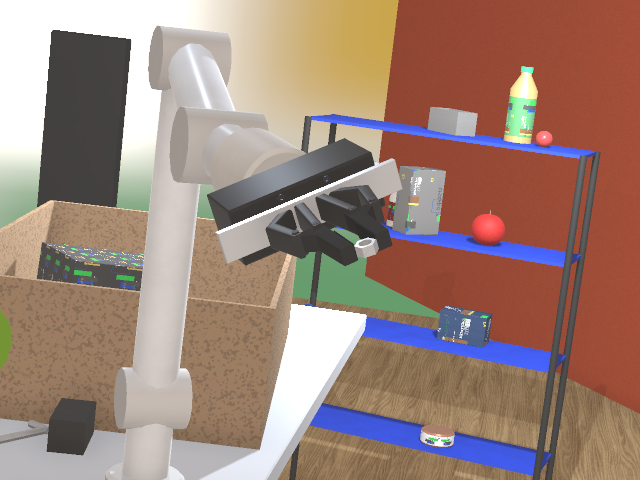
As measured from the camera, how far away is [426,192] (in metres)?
3.38

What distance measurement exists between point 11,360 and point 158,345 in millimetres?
334

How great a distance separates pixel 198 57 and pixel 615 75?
415.8cm

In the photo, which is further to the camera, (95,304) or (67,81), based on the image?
(67,81)

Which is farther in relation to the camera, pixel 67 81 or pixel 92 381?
pixel 67 81

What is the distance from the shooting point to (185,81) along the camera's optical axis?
1.18m

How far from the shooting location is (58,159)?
454.9cm

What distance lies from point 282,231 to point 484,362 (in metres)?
4.67

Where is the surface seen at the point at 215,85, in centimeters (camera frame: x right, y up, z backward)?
(-8.9, 13.2, -115.5)

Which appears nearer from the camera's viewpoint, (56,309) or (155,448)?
(155,448)

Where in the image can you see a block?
[71,426]

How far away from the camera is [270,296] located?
7.093ft

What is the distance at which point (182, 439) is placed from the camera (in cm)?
158.7

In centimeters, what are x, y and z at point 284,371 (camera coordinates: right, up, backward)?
(-5.1, -18.9, -194.4)

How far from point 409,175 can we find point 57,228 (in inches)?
54.03

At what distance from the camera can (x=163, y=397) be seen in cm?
132.5

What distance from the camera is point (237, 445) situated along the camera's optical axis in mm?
1586

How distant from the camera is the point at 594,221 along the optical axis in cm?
525.0
